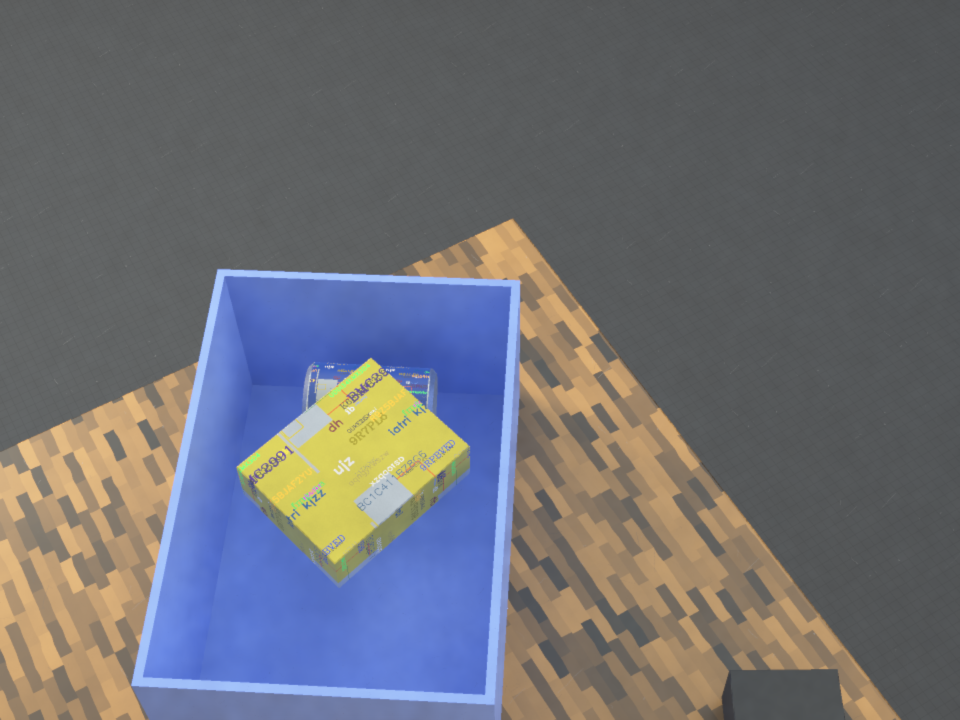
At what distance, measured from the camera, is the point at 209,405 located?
1.25 meters

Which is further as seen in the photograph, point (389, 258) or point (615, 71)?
point (615, 71)

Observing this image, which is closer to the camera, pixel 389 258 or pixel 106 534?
pixel 106 534

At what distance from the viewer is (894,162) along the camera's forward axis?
264.6cm

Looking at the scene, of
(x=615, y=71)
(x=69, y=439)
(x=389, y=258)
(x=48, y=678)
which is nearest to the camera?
(x=48, y=678)

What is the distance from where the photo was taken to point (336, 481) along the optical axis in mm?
1164

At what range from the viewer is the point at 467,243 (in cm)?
151.8

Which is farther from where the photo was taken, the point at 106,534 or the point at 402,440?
the point at 106,534

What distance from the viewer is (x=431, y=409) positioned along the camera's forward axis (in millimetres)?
1260

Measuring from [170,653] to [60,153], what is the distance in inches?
68.47

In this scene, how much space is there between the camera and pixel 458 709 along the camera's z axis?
1.07 m

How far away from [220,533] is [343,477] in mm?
196

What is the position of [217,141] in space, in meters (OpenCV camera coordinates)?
(-0.475, -0.395, 2.708)

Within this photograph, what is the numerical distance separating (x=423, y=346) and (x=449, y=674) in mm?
294

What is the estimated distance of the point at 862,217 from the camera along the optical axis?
2.58 meters

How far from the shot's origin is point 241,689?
42.01 inches

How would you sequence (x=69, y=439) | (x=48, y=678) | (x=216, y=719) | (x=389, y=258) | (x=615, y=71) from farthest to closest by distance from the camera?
1. (x=615, y=71)
2. (x=389, y=258)
3. (x=69, y=439)
4. (x=48, y=678)
5. (x=216, y=719)

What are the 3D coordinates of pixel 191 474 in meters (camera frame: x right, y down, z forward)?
(-0.230, 0.091, 1.195)

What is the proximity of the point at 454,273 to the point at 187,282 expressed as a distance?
1130mm

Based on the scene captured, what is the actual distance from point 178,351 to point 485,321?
4.045 feet

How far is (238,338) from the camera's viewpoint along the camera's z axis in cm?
134.9

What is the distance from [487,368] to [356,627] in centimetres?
26.6

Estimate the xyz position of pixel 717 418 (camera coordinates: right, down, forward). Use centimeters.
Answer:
(37.2, 9.2, 234.6)
